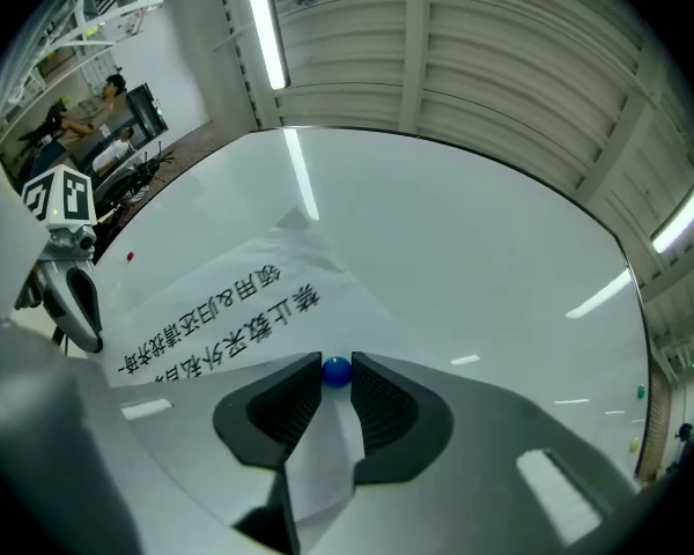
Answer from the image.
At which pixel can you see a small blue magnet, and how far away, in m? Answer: (337, 371), 0.103 m
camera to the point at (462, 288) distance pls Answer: About 0.126 m.
